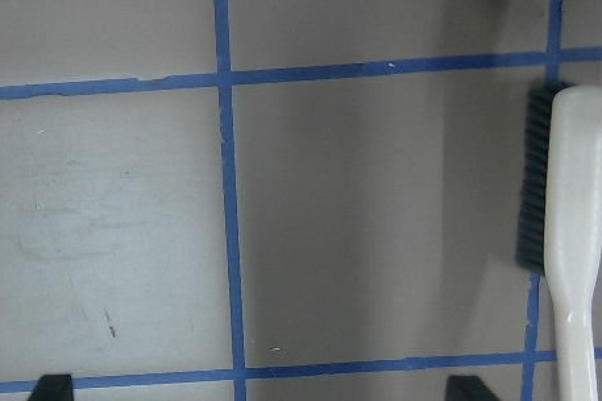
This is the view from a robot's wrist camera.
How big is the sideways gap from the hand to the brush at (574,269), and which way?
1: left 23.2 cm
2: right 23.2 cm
2: right 23.2 cm
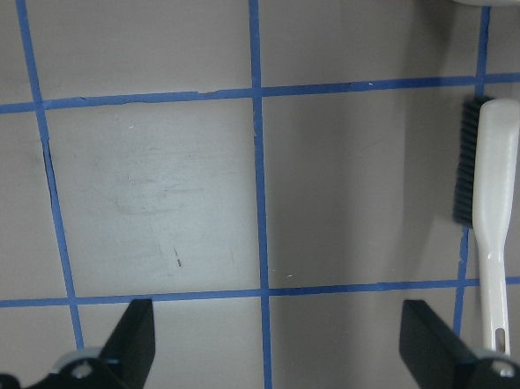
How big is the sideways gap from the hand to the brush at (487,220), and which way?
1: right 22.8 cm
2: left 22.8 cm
1: right 22.8 cm
